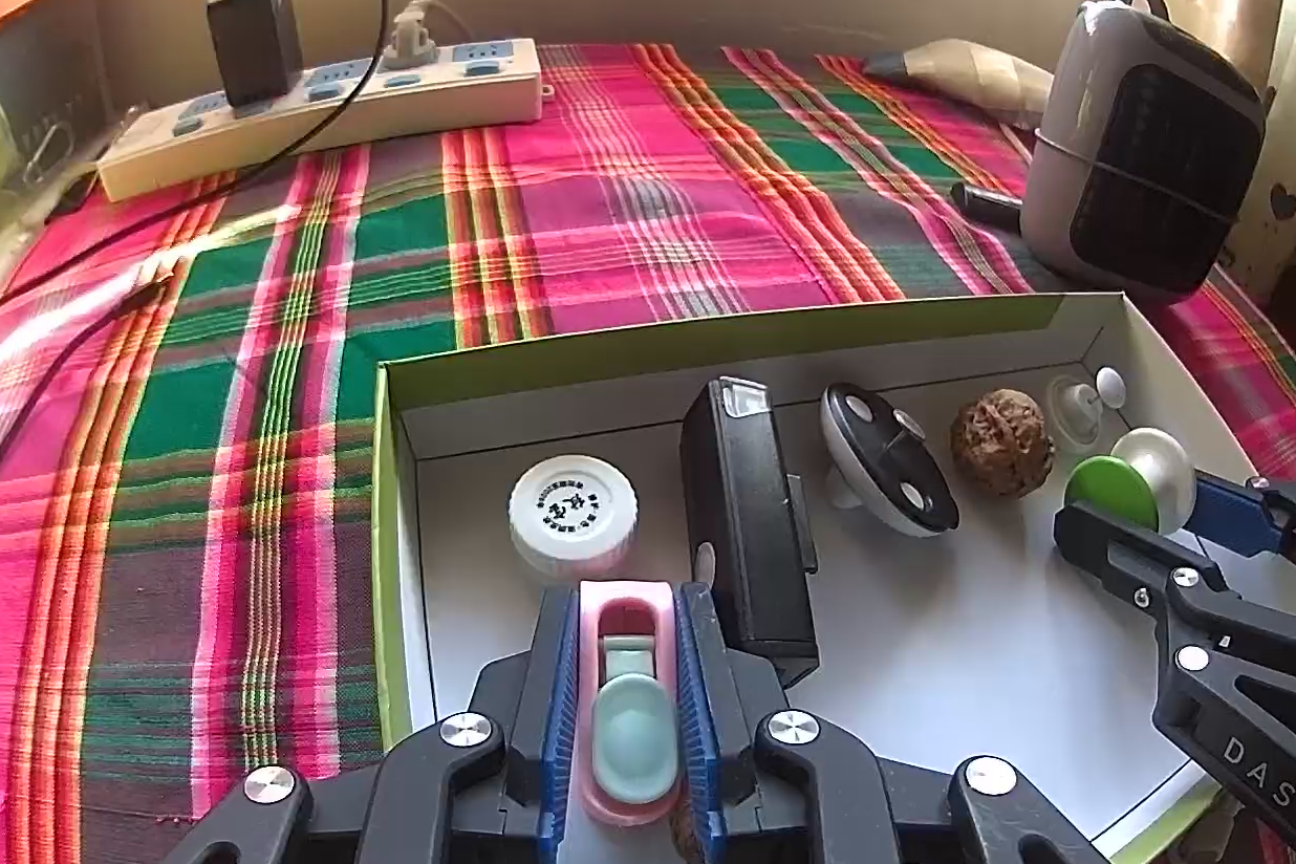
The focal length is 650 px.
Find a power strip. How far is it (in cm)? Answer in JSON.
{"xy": [379, 109], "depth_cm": 27.1}
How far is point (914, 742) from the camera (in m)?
0.119
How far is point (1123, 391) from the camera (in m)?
0.150
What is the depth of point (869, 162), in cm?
29.3
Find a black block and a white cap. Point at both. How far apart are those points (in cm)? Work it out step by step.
Black block: pixel (743, 523), depth: about 12.2 cm
White cap: pixel (573, 513), depth: about 13.1 cm
Gap in the image plane: about 3.3 cm
Depth gap = 13.1 - 12.2 = 0.9 cm
Total distance = sqrt(gap in the image plane^2 + depth gap^2) = sqrt(3.3^2 + 0.9^2) = 3.4 cm
